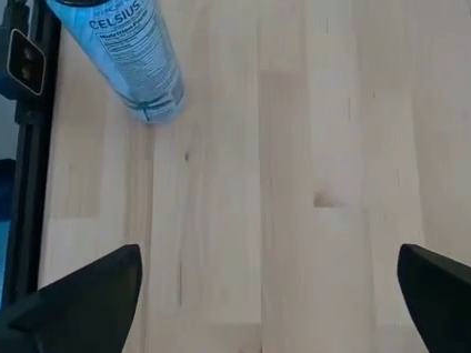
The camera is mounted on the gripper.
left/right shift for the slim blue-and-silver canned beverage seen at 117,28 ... 78 mm to the left
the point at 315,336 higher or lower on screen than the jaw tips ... Lower
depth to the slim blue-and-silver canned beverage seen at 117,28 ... 191 mm
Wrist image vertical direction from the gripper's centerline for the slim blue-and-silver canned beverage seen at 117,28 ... Up
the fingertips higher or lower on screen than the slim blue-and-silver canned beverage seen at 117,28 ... Lower
